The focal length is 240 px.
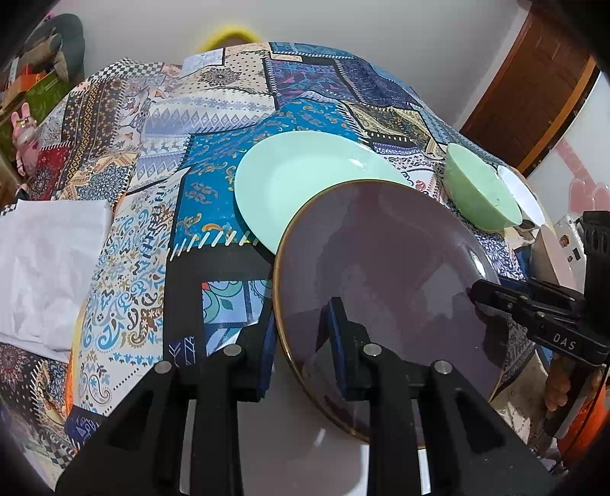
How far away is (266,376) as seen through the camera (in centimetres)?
7.5

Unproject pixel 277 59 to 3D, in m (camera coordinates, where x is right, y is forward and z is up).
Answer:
(-0.074, 0.466, 0.489)

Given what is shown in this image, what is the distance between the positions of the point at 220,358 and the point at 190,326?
71mm

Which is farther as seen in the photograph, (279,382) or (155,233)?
(155,233)

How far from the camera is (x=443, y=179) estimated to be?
0.856ft

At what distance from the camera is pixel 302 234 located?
0.14 metres

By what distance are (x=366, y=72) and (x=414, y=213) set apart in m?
0.56

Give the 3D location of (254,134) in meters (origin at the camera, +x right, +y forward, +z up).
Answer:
(-0.058, 0.240, 0.127)

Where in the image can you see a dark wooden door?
(534, 76)

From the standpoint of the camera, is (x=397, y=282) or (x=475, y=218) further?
(x=475, y=218)

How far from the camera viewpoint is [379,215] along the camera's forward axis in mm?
168

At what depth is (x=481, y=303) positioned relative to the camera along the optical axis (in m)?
0.15

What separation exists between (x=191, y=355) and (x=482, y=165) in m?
0.42

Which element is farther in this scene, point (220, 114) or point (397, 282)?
point (220, 114)

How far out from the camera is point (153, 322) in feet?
0.45

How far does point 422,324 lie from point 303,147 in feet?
0.66

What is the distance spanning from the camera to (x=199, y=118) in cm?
31.7

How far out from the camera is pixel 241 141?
0.23 meters

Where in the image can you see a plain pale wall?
(343,27)
